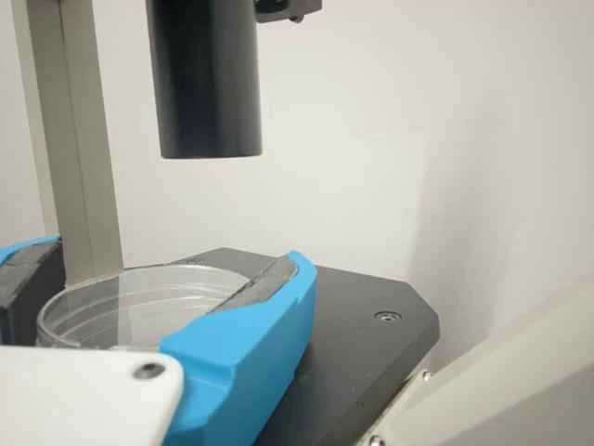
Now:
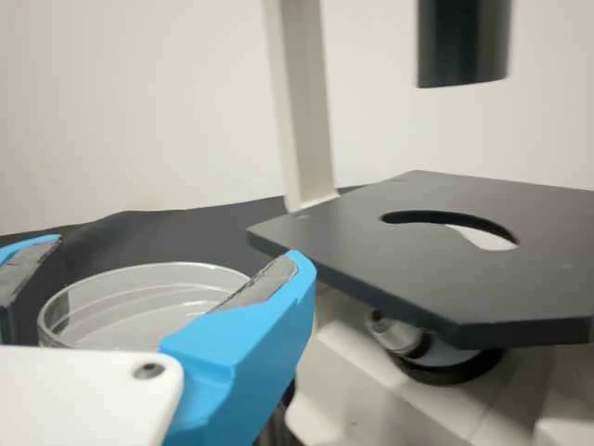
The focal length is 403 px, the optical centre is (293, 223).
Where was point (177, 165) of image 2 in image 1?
out of view
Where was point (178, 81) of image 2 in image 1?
out of view
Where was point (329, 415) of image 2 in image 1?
out of view
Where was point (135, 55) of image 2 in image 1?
out of view
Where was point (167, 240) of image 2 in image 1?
out of view
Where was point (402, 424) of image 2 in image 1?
out of view
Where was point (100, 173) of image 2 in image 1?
out of view
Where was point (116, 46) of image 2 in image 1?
out of view
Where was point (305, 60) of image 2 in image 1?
[71, 103]
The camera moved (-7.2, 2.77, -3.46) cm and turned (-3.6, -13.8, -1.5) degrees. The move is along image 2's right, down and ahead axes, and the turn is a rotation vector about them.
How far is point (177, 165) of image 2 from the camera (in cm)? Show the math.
In image 1: out of view, so can't triangulate
Estimated depth ~ 67.3 cm
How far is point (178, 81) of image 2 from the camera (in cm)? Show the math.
In image 1: out of view, so can't triangulate
Estimated depth ~ 62.2 cm
